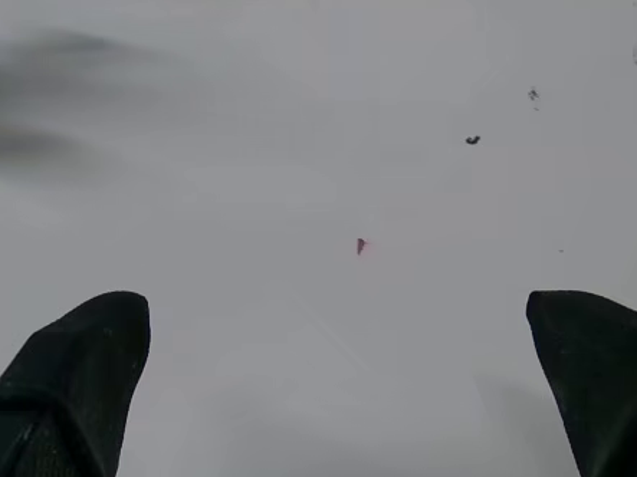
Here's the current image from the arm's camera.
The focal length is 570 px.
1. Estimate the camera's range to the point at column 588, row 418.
The camera is 84 mm from the point at column 588, row 418.
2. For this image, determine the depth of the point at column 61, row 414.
Looks like 64 mm.
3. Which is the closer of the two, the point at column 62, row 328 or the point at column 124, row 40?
The point at column 62, row 328 is nearer the lens.
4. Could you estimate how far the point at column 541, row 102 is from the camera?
228 mm.
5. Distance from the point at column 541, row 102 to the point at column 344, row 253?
Looks like 105 mm.
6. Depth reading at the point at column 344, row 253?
Around 187 mm.
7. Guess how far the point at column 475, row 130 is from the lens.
Maybe 219 mm.
